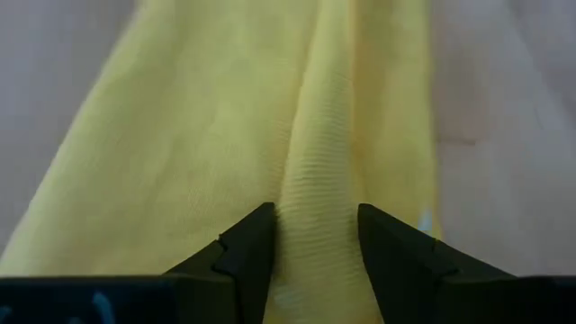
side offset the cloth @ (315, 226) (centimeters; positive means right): -0.1
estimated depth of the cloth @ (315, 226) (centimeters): 10.7
